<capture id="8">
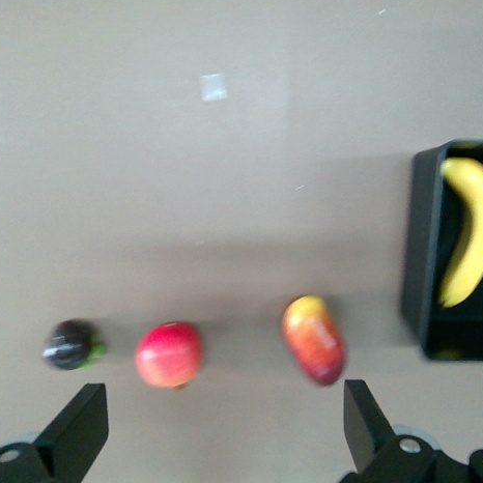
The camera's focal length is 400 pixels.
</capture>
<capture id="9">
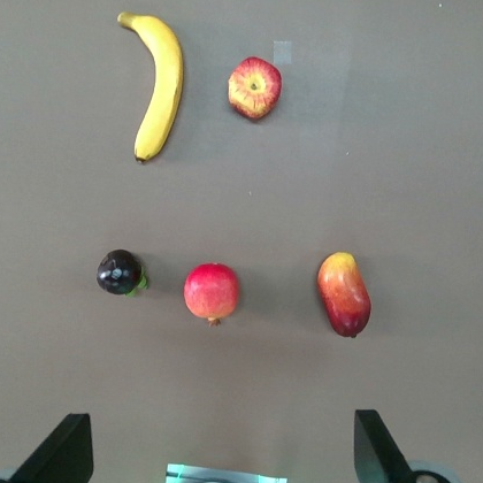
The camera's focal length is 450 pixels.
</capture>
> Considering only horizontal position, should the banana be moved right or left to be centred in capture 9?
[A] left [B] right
B
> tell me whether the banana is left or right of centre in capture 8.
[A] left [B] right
B
